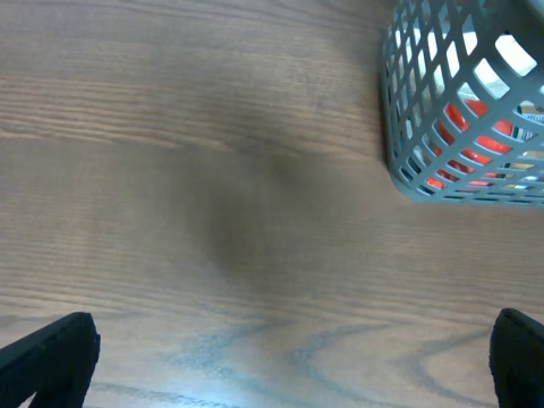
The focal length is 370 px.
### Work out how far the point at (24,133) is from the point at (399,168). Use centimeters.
Around 41.5 centimeters.

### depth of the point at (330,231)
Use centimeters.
Depth: 40.3 centimeters.

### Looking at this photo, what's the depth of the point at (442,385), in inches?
14.1 inches from the camera.

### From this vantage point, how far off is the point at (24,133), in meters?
About 0.412 meters from the camera.

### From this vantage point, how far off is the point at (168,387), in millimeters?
Somewhere near 340 millimeters.

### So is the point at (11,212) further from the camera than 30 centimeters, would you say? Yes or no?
Yes

